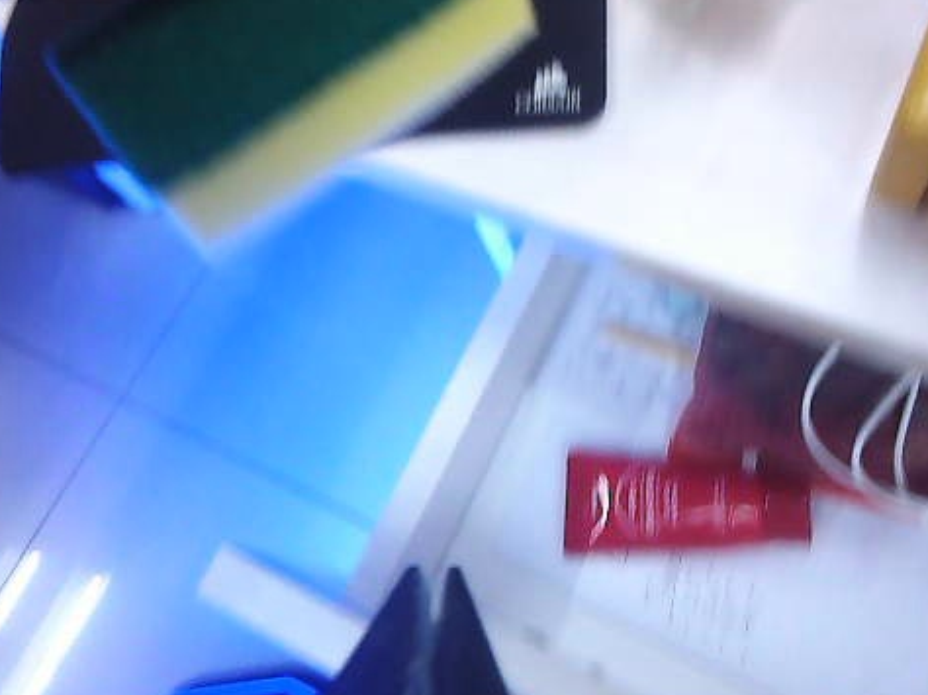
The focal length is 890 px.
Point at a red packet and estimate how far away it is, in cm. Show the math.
Location: (688, 504)
Opposite edges: (566, 503), (809, 503)
Apparent size = 809 − 566 = 243 px
Real size ≈ 12.0 cm
Distance from the camera = focal length × real size ÷ apparent size = 890 × 12.0 ÷ 243 = 44.0 cm
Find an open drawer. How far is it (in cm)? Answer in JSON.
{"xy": [476, 417], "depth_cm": 45.0}
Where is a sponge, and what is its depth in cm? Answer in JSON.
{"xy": [310, 44], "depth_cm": 20.5}
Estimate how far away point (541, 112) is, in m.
0.39
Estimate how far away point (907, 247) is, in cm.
33.4
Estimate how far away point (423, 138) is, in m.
0.40
